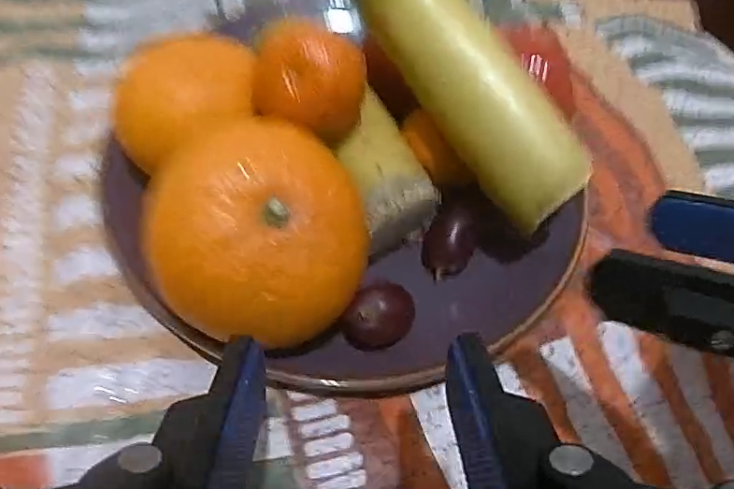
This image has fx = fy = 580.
Does the big orange at (255, 228) fall short of being as close to the camera as the red tomato at (536, 47)?
=> No
Of the red tomato at (536, 47) or the big orange at (255, 228), which one would someone be wrong to call the one on the right in this photo?
=> The big orange
So that the arms' paths don't cross, which object should the left-hand arm in the image handle, the big orange at (255, 228) or the red tomato at (536, 47)?
=> The big orange
If the camera may only move in a straight line, which of the big orange at (255, 228) or the red tomato at (536, 47) is the longer trip to bump?
=> The red tomato
After a pan to centre the plate at (495, 300) that goes twice as far as needed, on which side of centre does the plate at (495, 300) end up, left or right?
=> Left
